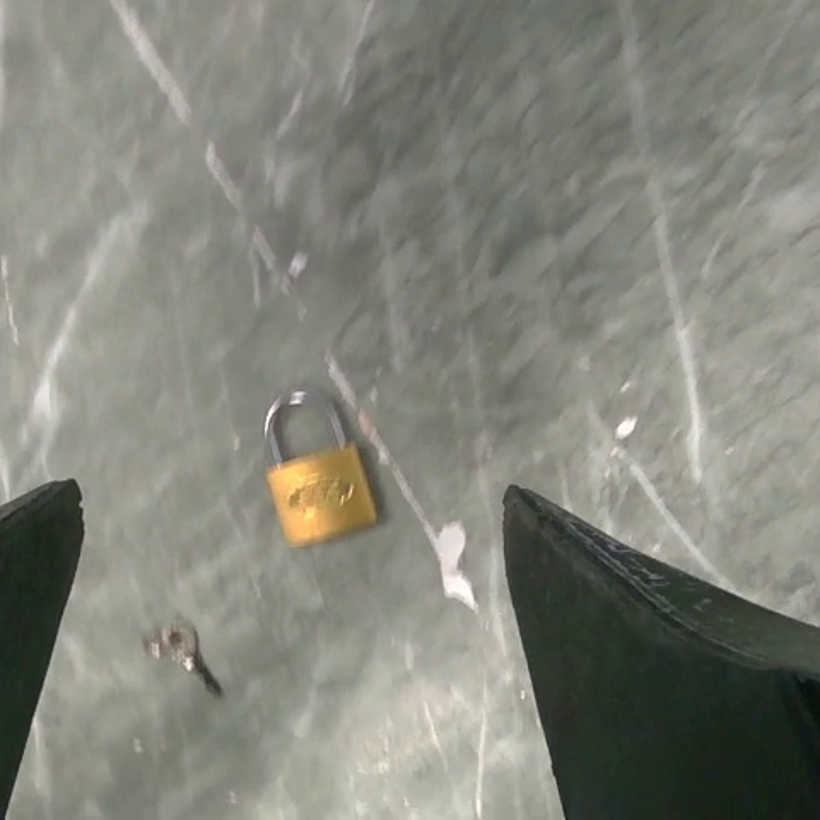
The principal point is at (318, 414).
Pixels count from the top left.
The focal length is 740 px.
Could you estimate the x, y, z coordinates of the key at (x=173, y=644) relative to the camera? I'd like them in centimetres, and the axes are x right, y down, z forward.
-6.0, 9.4, 30.2

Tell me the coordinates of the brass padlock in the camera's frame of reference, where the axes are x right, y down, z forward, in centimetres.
0.0, 2.6, 28.3

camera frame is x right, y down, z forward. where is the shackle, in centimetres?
-0.6, -0.7, 29.6

